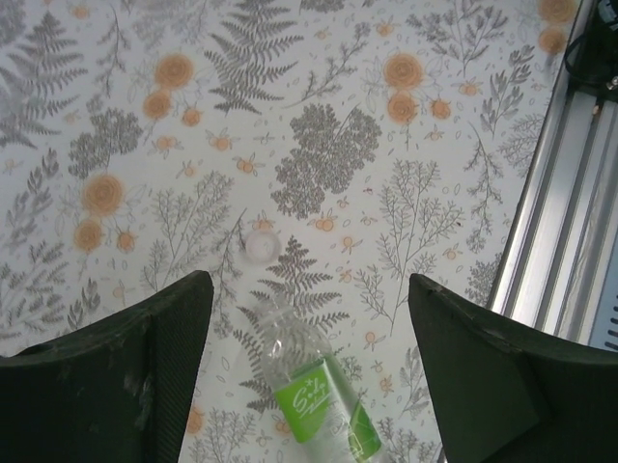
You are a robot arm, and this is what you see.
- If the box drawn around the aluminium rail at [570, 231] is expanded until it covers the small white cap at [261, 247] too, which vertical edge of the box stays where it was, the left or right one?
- Right.
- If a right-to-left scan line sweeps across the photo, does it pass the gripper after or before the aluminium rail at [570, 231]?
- After.
